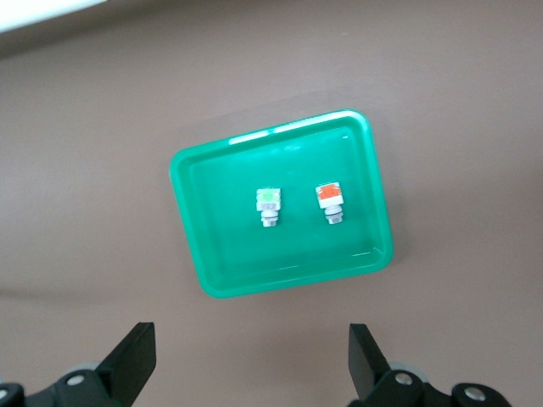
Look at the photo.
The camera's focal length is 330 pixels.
**Question:** So how far away from us is the spot at column 283, row 347 in this picture? Answer in inches. Return JSON.
**Answer:** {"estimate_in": 23.6}

**Question:** Between the spot at column 208, row 298 and the spot at column 346, row 92, how far is it? Answer in inches. Return JSON.
**Answer:** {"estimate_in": 16.9}

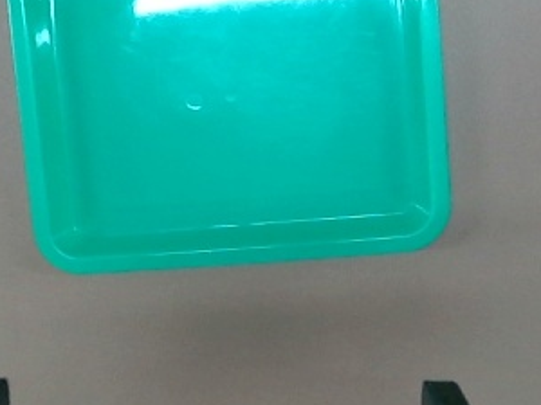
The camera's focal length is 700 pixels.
**Question:** So how far away from us is the spot at column 466, row 350 in this picture? Answer in inches. Return JSON.
**Answer:** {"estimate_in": 23.4}

**Question:** Between the spot at column 352, row 285 and the spot at column 466, row 350, how far is it? Answer in inches. Return JSON.
**Answer:** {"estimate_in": 4.3}

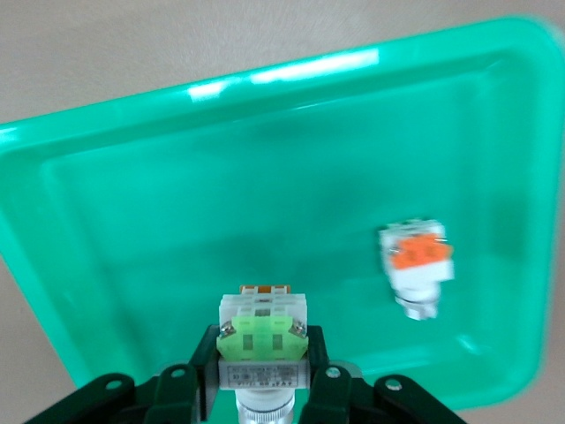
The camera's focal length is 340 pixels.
**Question:** So how far away from us is the spot at column 436, row 155 in this picture? Answer in inches. Return JSON.
**Answer:** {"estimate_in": 8.4}

**Question:** Between the spot at column 391, row 121 and the spot at column 436, row 155, how far is it? Answer in inches. Return JSON.
**Answer:** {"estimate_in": 1.5}

